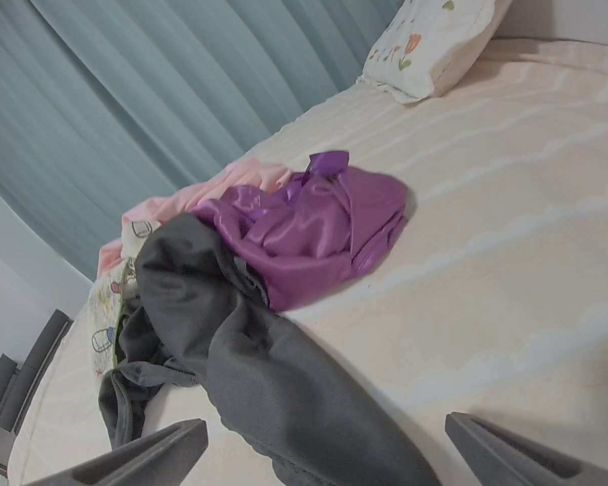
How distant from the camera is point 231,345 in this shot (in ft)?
0.519

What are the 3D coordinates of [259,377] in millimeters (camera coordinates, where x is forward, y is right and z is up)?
(132, -26, -74)

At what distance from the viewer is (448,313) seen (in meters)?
0.127

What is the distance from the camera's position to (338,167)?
0.735 ft

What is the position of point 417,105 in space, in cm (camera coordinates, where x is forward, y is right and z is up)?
(39.9, 18.4, 23.6)

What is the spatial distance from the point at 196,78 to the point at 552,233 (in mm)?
1610

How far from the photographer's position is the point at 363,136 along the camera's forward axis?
1.352 feet

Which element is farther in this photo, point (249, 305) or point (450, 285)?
point (249, 305)

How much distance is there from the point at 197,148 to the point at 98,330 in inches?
58.48

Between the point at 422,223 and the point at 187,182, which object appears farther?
the point at 187,182

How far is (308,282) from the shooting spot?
0.183 metres

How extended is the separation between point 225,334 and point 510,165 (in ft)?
0.857

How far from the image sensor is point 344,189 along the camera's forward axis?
0.667ft

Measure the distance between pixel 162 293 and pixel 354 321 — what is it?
15.1 cm

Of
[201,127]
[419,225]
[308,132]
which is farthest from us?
[201,127]

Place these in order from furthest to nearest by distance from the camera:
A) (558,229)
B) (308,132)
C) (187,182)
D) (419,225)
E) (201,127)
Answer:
(187,182), (201,127), (308,132), (419,225), (558,229)

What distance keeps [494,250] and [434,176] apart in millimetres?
113

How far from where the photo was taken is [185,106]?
1.354m

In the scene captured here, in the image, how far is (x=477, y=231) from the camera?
155 millimetres

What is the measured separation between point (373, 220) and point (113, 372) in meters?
0.272

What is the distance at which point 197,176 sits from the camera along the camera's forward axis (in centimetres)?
162.2

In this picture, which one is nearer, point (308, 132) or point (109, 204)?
point (308, 132)

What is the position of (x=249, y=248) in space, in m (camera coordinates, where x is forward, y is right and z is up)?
(0.186, -0.039, -0.004)
